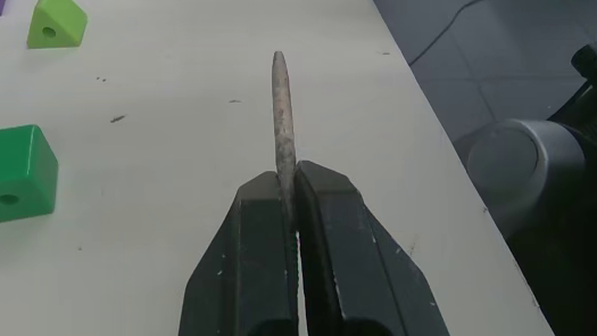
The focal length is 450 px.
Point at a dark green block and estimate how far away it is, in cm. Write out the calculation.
Location: (10, 170)
Endpoints: (1, 129), (15, 219)
Size in the image = √((15 − 1)² + (219 − 129)²) = 91 px
True size ≈ 4.0 cm
Distance = focal length × true size ÷ size in the image = 450 × 4.0 ÷ 91 = 19.8 cm
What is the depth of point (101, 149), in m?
0.22
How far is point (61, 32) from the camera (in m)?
0.27
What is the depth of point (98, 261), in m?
0.18
